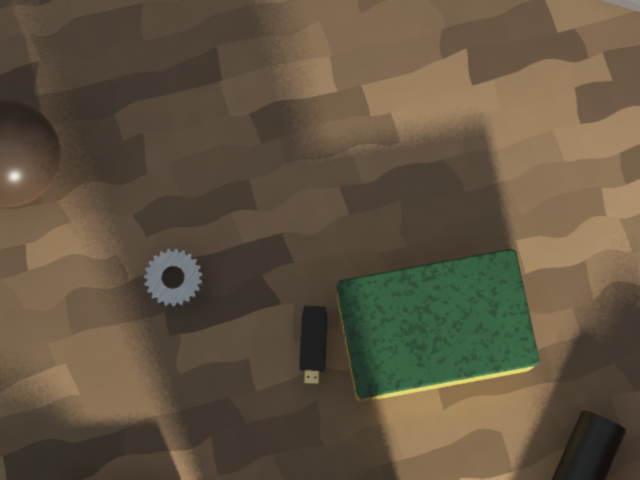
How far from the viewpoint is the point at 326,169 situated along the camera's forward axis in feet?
2.485

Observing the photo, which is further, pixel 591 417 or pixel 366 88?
pixel 366 88

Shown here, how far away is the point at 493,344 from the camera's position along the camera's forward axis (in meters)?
0.706

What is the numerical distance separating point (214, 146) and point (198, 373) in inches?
4.91

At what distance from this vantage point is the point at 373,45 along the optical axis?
77.0 cm

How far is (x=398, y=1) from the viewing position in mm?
775

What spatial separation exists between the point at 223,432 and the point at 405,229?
0.480ft

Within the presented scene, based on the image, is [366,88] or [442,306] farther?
[366,88]

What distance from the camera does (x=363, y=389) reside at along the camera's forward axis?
70.2 centimetres

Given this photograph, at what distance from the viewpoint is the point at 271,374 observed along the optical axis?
73.7 centimetres

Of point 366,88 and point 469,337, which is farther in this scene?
point 366,88

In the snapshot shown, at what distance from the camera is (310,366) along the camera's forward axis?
2.394ft

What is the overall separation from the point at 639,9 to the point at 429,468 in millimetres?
278

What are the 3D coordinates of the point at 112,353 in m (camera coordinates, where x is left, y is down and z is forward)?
(0.111, 0.061, 0.740)

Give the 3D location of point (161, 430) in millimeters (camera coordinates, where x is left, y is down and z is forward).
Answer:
(84, 101, 732)

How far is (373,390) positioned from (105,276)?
16.0 centimetres

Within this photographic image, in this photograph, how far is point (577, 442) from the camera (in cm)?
70.9
